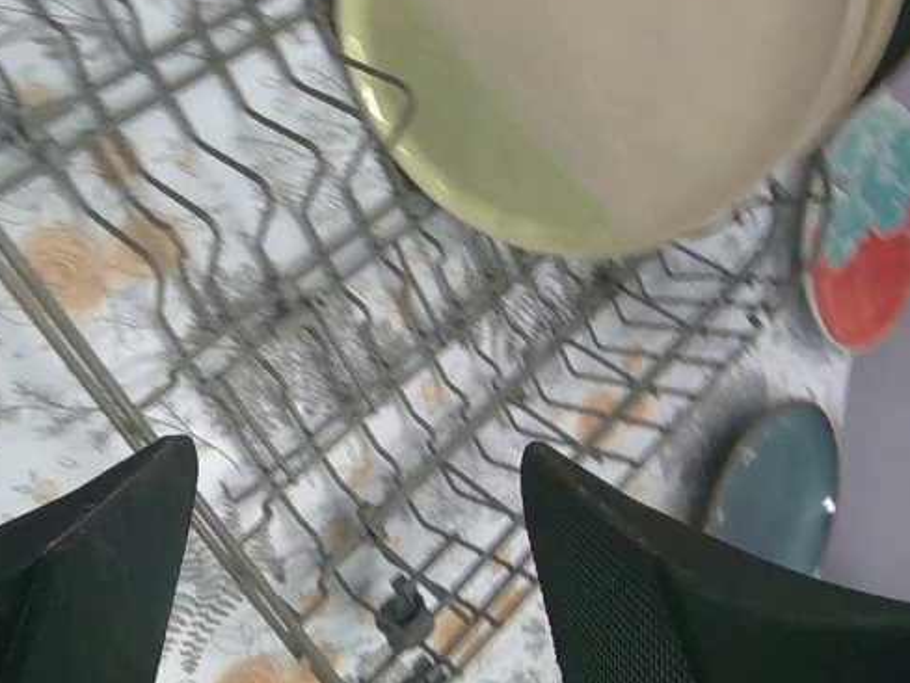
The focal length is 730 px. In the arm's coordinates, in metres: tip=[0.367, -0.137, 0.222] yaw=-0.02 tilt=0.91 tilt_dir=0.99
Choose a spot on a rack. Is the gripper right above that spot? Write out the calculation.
Rack: pixel (136, 69)
Where the gripper would land: (95, 349)
Error right in the image: about 0.021 m
Error up in the image: about 0.117 m
Image right, in the arm's axes = (cos(yaw), sin(yaw)) = (cos(-0.02), sin(-0.02)) = (1.000, -0.020)
Image up, in the arm's axes = (-sin(yaw), cos(yaw)) = (0.020, 1.000)
Move = error right * image right + error up * image up = 0.021 * (1.000, -0.020) + 0.117 * (0.020, 1.000) = (0.023, 0.117) m
New position = tip + move = (0.367, -0.137) + (0.023, 0.117) = (0.390, -0.020) m
Distance to move = sqrt(0.023^2 + 0.117^2) = 0.119 m
Lined up (within 0.02 m)? 0.119 >= 0.02, so no
